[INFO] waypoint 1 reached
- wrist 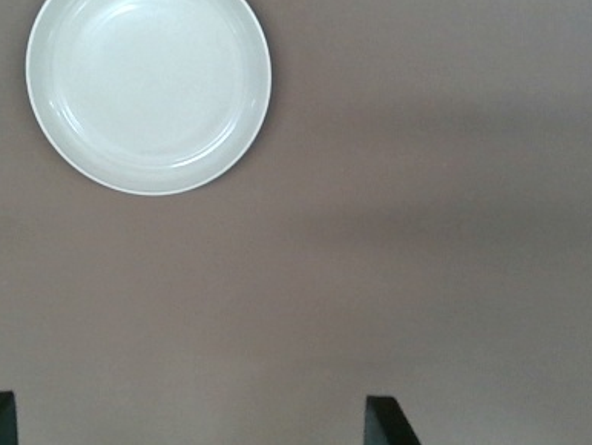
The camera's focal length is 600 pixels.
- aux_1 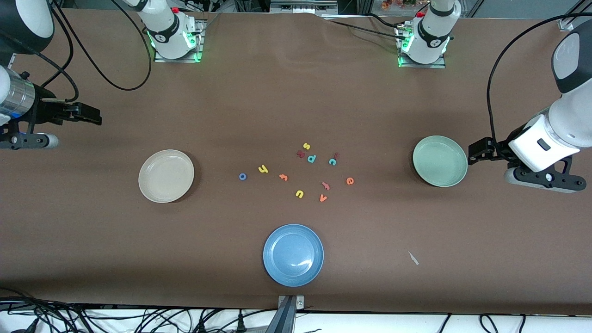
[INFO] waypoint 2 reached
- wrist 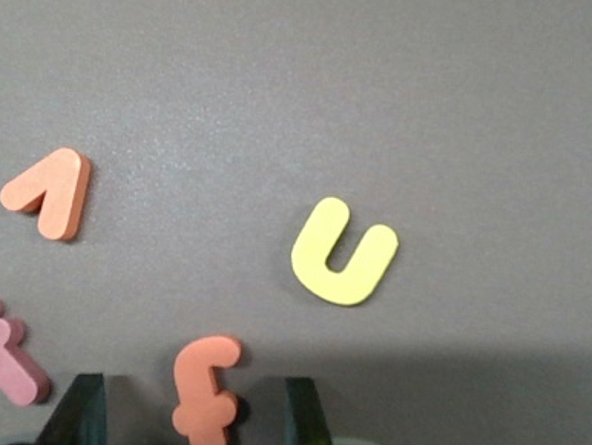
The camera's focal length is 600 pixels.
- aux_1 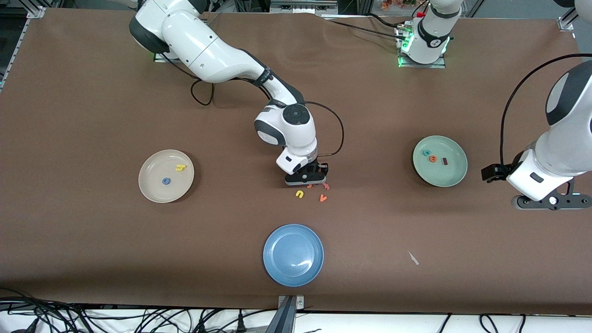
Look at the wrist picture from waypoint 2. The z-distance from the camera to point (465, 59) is 17 centimeters.
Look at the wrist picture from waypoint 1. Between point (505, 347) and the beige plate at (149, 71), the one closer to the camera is the beige plate at (149, 71).
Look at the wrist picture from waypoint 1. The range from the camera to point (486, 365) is 64 centimeters.
